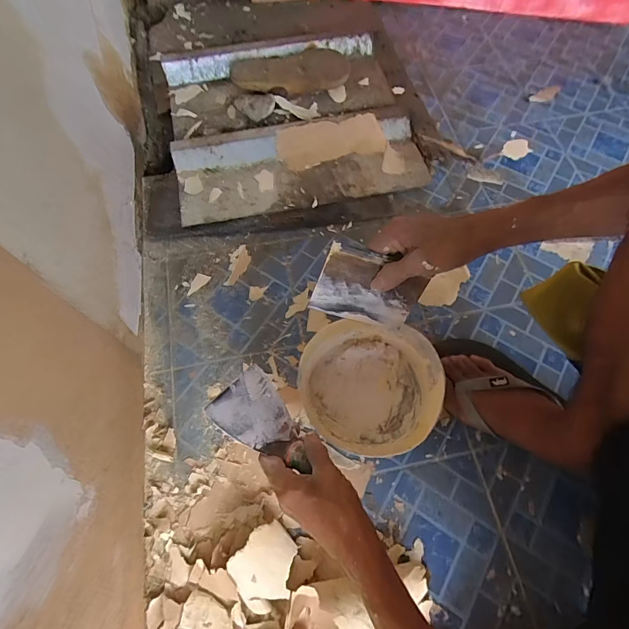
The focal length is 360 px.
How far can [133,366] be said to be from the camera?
0.511m

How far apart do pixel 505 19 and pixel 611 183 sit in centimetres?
95.3

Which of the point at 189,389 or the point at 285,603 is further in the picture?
the point at 189,389

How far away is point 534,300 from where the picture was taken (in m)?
0.417

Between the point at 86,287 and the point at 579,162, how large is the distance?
909 millimetres

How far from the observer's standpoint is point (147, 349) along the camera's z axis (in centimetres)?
56.0

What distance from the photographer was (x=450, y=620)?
429 mm

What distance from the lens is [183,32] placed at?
2.879ft

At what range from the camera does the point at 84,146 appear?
0.491 meters

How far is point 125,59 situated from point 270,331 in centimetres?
65.3

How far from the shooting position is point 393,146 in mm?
736

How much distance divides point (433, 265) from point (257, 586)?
1.336ft

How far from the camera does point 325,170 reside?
0.705 m

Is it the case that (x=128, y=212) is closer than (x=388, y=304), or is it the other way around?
(x=388, y=304)

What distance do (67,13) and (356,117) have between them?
0.484 m

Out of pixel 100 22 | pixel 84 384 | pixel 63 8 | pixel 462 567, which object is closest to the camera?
pixel 84 384

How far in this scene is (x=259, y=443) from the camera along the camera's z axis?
37.2cm

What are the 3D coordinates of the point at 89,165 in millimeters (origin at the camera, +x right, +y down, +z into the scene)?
(-308, -205, 499)

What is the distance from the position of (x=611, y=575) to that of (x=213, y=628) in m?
0.413

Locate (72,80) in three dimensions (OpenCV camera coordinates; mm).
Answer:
(-330, -320, 497)

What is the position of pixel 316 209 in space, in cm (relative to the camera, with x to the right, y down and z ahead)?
(0.4, -19.4, 66.9)

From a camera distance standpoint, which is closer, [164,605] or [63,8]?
[164,605]

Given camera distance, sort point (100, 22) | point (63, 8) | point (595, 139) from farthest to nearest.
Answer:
point (595, 139)
point (100, 22)
point (63, 8)
